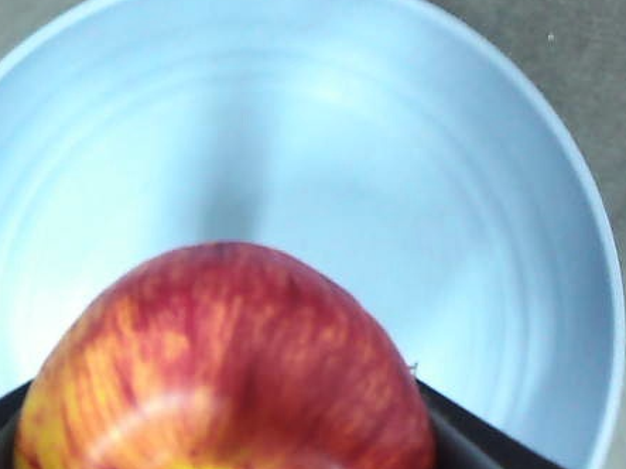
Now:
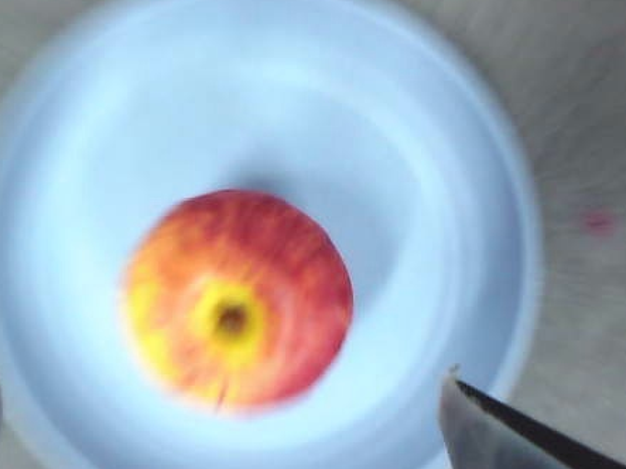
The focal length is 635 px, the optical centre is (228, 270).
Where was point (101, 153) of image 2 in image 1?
[69, 180]
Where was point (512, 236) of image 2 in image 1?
[585, 320]
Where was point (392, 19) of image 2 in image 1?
[466, 38]
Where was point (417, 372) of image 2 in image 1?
hidden
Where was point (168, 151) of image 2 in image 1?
[158, 182]
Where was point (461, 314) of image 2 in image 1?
[508, 400]
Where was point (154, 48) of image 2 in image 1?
[147, 49]
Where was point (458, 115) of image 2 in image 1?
[532, 165]
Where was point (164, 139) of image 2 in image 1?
[153, 165]
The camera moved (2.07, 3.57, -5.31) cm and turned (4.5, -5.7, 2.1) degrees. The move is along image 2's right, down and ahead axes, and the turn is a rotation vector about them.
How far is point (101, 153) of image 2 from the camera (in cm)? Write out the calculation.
Same point in image 1: (69, 180)
Lens distortion: small
Corrected for the turn = (69, 180) rotated by (-4.5, 5.7, -2.1) degrees = (133, 236)
Shift in y = 236 - 153 = 83 px
Pixels from centre = 236 - 270 = -34 px
Depth = (focal length * move down - pixels from centre * move ahead) / shift = (635 * 3.57 - (-34) * (-5.31)) / 83 = (2266.95 - 180.54) / 83 = 2086.41 / 83 = 25.1 cm
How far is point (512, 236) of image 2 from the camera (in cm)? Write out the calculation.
Same point in image 1: (585, 320)
Lens distortion: small
Corrected for the turn = (585, 320) rotated by (-4.5, 5.7, -2.1) degrees = (680, 360)
Shift in x = 680 - 512 = 168 px
Pixels from centre = 680 - 228 = 452 px
Depth = (focal length * move right - pixels from centre * move ahead) / shift = (635 * 2.07 - 452 * (-5.31)) / 168 = (1314.45 - (-2400.12)) / 168 = 3714.57 / 168 = 22.1 cm
